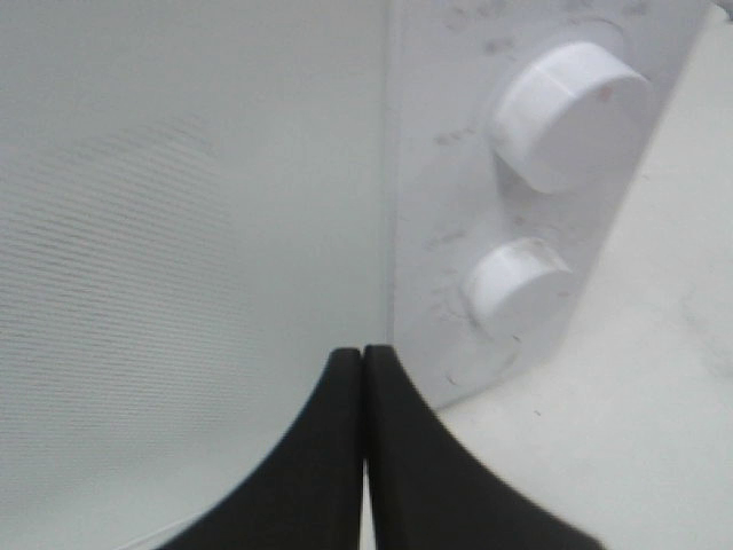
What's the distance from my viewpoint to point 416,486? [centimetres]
7.0
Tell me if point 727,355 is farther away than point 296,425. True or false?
True.
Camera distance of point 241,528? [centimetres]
6.2
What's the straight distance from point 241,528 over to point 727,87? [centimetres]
57.7
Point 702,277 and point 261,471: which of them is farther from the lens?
point 702,277
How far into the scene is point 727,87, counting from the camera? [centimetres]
50.0
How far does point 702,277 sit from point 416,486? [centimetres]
34.6
